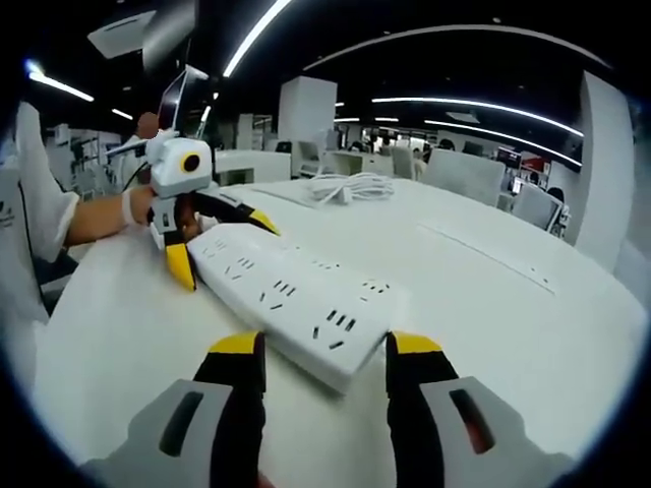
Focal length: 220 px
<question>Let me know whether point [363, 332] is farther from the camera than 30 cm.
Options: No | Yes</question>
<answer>No</answer>
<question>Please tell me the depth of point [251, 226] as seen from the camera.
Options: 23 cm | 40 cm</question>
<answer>23 cm</answer>
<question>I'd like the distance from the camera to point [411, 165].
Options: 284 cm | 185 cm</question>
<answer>185 cm</answer>
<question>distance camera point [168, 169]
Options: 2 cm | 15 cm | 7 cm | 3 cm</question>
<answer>15 cm</answer>
